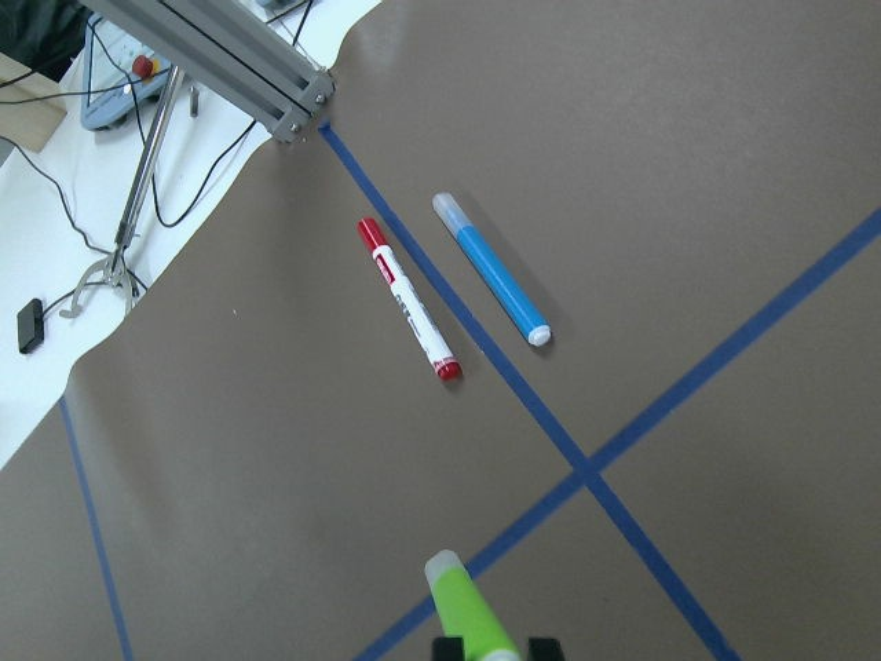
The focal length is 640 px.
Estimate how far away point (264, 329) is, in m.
0.53
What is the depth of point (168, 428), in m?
0.56
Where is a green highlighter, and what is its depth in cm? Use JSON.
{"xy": [470, 618], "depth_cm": 17.6}
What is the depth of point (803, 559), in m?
0.30
